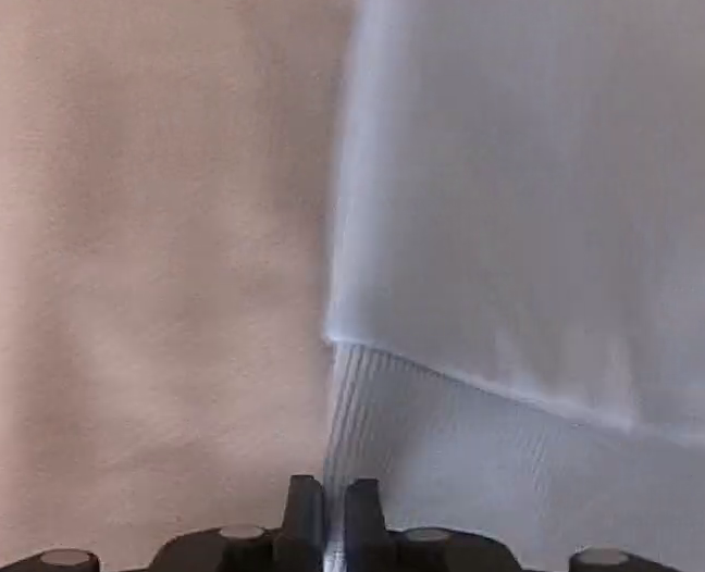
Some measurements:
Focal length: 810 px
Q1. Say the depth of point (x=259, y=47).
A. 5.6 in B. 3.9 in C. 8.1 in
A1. C. 8.1 in

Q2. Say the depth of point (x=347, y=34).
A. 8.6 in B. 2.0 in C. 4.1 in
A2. A. 8.6 in

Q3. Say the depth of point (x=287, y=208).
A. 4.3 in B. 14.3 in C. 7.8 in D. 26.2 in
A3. C. 7.8 in

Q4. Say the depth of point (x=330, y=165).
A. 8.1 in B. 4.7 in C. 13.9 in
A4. A. 8.1 in

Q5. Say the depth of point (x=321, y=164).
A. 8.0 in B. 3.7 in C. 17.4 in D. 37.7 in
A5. A. 8.0 in

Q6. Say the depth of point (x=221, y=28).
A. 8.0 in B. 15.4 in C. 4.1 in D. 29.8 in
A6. A. 8.0 in

